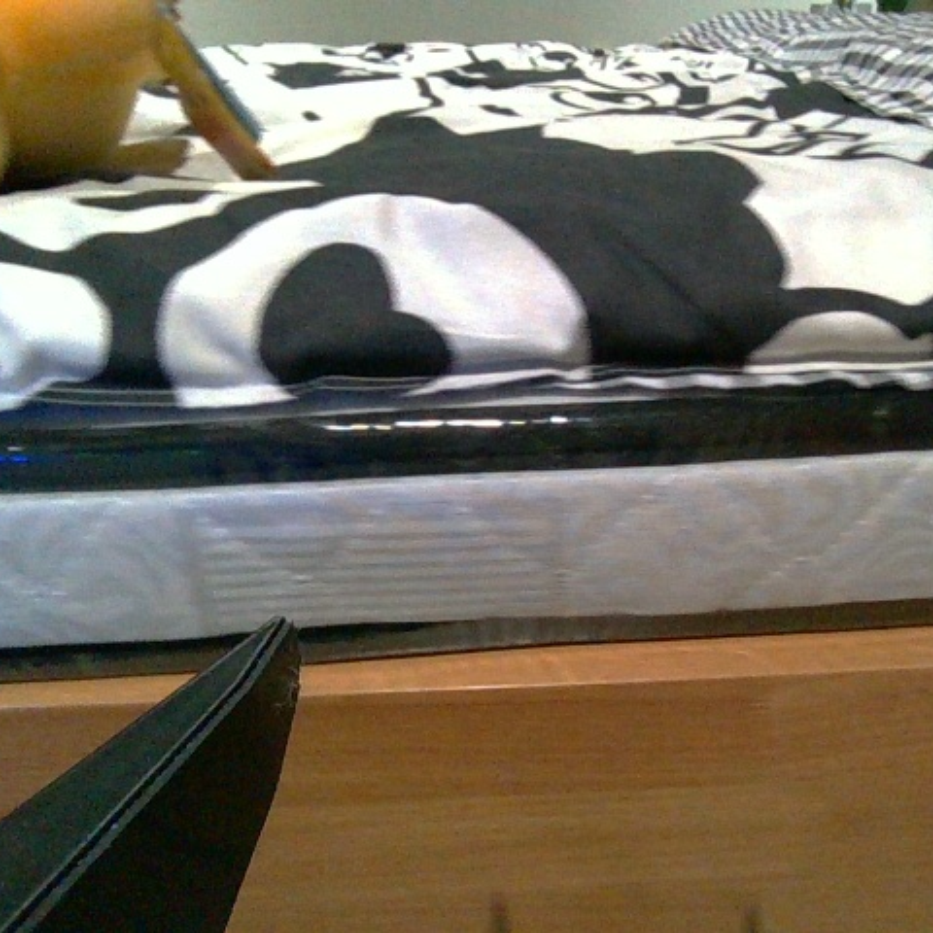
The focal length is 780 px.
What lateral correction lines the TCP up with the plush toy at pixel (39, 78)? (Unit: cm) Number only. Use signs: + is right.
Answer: -21.1
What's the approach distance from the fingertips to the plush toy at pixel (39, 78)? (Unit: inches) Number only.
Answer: 10.1
